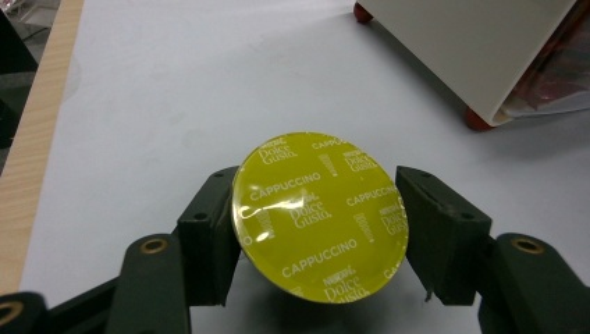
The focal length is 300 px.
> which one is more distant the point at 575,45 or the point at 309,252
the point at 575,45
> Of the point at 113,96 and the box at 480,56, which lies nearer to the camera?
the box at 480,56
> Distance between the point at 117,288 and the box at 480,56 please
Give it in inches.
5.9 inches
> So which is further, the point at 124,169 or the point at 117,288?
the point at 124,169
